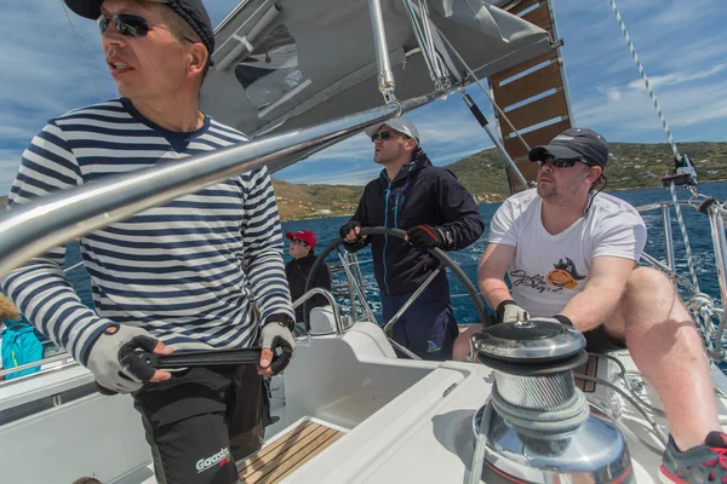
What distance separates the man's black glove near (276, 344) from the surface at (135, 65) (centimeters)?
around 60.9 cm

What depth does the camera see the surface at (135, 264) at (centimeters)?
around 90.1 cm

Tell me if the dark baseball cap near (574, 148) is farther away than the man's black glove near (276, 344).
yes

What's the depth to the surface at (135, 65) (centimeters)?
around 88.4 cm

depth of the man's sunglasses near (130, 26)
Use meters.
around 0.869 m

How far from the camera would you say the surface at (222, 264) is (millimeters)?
around 997 mm

